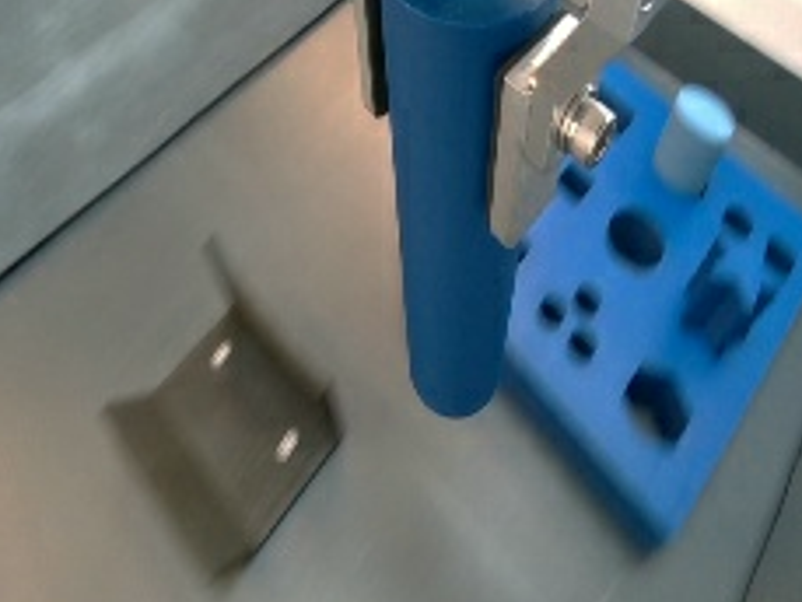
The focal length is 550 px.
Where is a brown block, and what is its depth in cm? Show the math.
Pixel: (229, 439)
Edge pixels: (171, 376), (289, 505)
Apparent size = sqrt((289 - 171)^2 + (505 - 376)^2) = 175 px
Real size: about 11.8 cm
Depth = focal length * real size / apparent size = 550 * 11.8 / 175 = 37.1 cm
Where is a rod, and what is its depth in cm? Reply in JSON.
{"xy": [446, 169], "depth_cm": 13.4}
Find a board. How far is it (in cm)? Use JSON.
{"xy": [716, 393], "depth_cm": 36.0}
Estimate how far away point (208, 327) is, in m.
0.43
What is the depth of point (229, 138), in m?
0.51
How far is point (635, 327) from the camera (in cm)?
37.8
